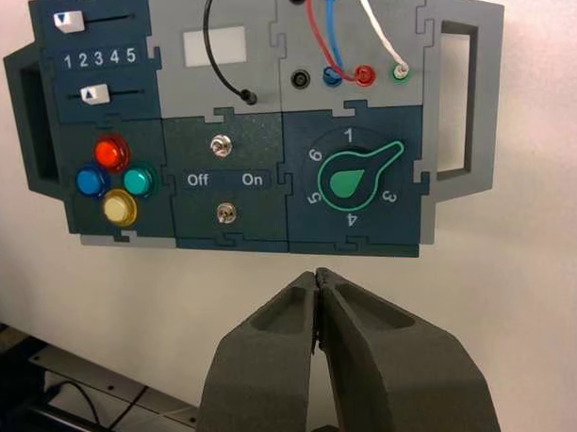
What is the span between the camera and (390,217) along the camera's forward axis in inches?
11.47

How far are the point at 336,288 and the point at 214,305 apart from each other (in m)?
0.357

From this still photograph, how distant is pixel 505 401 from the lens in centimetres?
39.1

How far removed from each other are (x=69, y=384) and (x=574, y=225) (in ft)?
2.338

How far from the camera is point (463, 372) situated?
72 millimetres

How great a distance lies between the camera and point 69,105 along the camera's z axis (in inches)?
13.28

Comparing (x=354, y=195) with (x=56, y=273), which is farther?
(x=56, y=273)

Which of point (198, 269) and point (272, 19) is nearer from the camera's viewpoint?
point (272, 19)

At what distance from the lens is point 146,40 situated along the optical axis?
30.6 cm

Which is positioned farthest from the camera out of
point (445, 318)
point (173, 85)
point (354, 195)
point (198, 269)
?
point (198, 269)

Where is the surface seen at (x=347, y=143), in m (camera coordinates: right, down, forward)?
(0.042, -0.052, 0.287)

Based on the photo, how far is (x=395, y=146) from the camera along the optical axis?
0.263 meters

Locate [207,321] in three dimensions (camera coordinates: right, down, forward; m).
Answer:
(-0.091, 0.120, 0.458)

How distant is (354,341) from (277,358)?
0.067ft

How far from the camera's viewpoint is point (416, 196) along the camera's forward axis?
0.283 meters

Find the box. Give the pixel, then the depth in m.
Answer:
(222, 179), 0.319 m

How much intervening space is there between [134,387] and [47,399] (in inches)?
6.32

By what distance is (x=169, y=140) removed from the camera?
0.322 m
